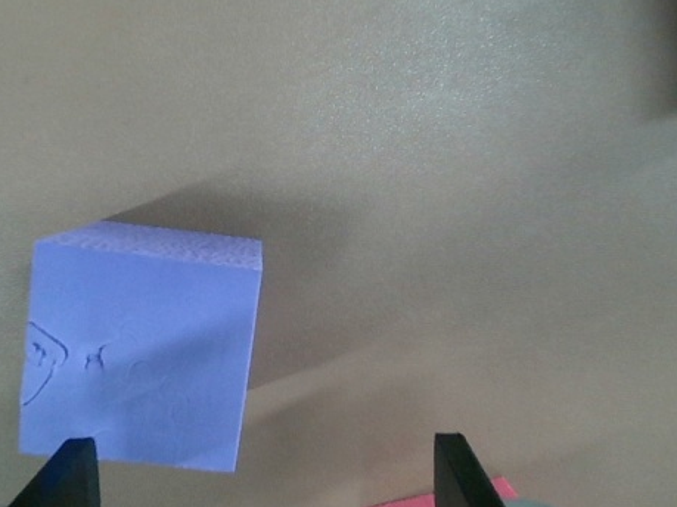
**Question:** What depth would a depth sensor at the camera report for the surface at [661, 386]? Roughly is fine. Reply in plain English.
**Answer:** The camera is separated from the surface at [661, 386] by 9 in.

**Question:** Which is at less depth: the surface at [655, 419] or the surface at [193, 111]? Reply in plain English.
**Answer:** In the comparison between the surface at [655, 419] and the surface at [193, 111], the closer to the camera is the surface at [193, 111].

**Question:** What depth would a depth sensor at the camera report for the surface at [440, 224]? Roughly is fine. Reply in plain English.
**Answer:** The surface at [440, 224] lies at roughly 9 in from the camera.

